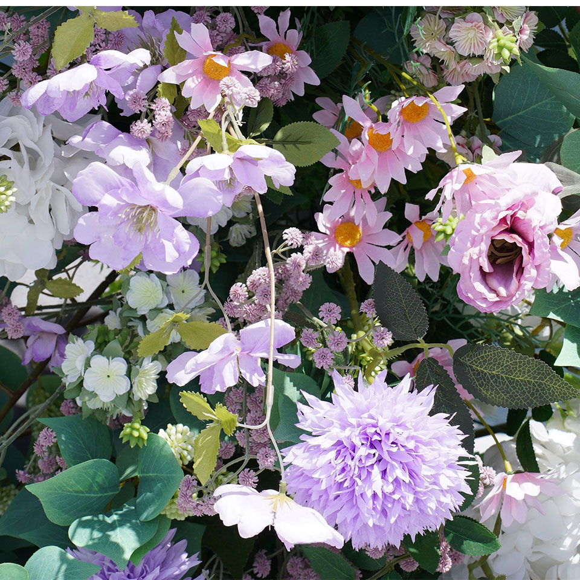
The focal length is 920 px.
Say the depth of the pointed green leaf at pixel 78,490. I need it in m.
0.509
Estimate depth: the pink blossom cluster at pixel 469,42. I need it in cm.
47.1
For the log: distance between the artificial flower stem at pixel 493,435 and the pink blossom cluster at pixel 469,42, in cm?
23.2
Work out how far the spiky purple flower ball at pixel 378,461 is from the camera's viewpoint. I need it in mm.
454
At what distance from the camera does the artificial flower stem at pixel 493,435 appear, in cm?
55.4
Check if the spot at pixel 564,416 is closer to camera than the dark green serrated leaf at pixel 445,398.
no
